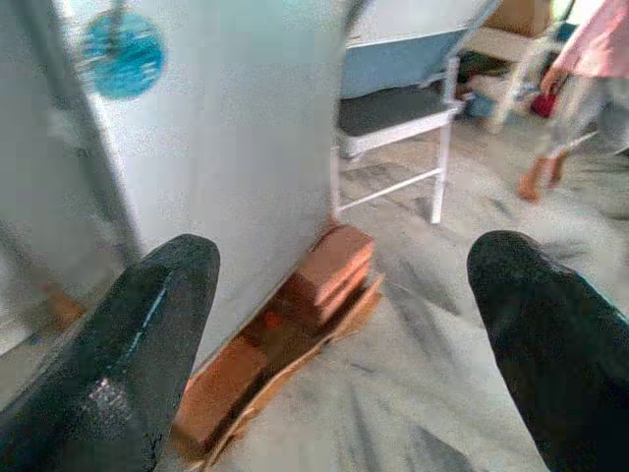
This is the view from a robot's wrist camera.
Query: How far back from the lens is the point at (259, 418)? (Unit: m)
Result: I'd say 0.817 metres.
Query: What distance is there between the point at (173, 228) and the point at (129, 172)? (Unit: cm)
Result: About 9.9 centimetres apart.
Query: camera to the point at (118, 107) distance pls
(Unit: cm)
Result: It's about 34.8 centimetres away.
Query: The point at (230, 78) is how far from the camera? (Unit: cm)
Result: Maybe 45.4 centimetres.
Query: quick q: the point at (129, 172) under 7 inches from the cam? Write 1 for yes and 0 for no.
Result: 0
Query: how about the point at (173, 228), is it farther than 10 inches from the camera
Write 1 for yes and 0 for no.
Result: 1
